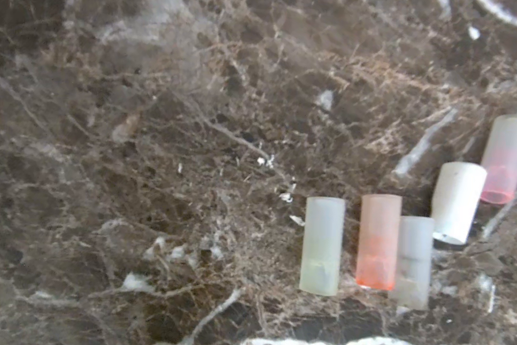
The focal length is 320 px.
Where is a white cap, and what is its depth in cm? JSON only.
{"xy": [455, 202], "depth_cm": 13.4}
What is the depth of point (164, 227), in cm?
12.3
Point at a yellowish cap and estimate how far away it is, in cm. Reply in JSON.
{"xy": [321, 246], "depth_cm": 12.5}
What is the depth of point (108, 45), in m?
0.120
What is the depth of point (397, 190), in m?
0.143
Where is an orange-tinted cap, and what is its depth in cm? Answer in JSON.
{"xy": [377, 208], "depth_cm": 13.0}
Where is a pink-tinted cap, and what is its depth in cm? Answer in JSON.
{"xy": [506, 157], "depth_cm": 14.0}
